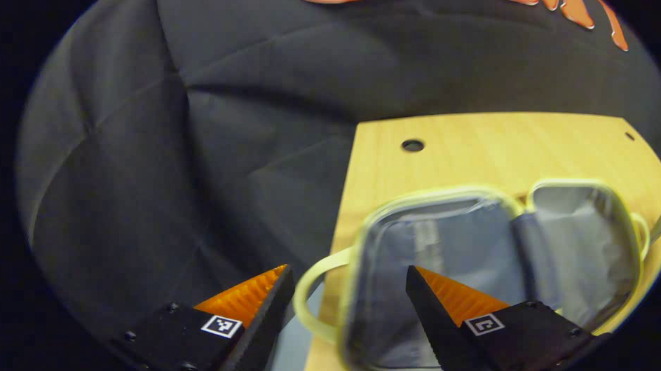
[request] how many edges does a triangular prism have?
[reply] Nine edges
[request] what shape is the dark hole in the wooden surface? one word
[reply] Round
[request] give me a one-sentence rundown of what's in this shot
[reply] A gripper with orange-lined fingers is in front of an open grey case or bag with pale yellow trim on a light wooden surface, with dark fabric behind it.
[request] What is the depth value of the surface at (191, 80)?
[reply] That's 422 millimetres.
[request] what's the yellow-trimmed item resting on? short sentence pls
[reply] It is resting on a light wooden surface.
